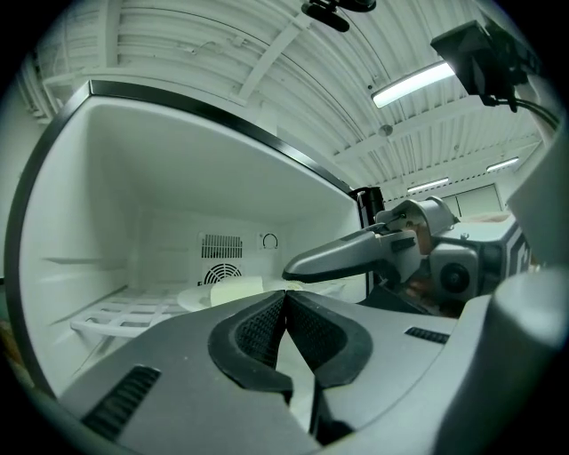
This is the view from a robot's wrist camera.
pixel of the fan grille: (222, 271)
